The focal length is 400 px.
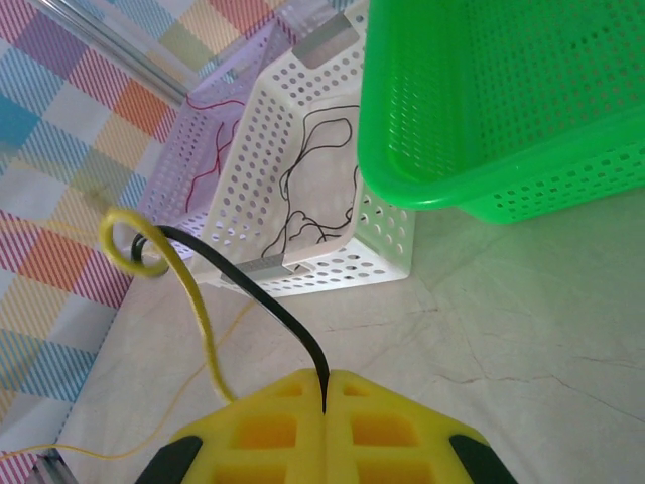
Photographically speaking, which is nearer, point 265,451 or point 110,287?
point 265,451

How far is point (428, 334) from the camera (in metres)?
0.274

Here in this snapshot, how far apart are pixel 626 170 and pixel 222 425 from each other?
8.75 inches

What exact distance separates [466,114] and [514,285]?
0.160 meters

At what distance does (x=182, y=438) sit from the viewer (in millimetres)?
64

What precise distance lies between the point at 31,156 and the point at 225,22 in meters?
0.407

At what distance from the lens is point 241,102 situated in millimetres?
717

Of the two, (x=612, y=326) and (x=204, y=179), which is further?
(x=204, y=179)

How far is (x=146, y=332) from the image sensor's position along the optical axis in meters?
0.589

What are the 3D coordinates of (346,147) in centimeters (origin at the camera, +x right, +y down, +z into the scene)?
(3.1, -10.6, 44.0)

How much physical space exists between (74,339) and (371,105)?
69.9 cm

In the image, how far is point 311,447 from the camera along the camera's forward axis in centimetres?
6.1

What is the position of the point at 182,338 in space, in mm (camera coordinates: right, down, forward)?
(-173, 122, 506)

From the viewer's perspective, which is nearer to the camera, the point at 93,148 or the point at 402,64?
the point at 402,64

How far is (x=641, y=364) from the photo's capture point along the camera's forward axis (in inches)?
7.49

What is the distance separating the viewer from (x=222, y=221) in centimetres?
42.0

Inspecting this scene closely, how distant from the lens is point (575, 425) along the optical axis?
197 mm
